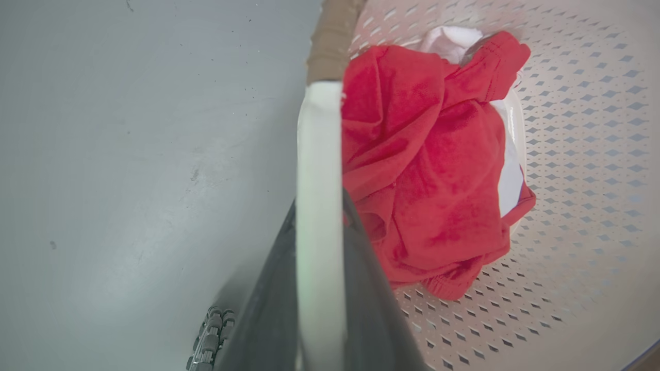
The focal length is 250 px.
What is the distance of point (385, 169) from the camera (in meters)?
0.164

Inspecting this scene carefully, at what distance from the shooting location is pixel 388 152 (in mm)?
171
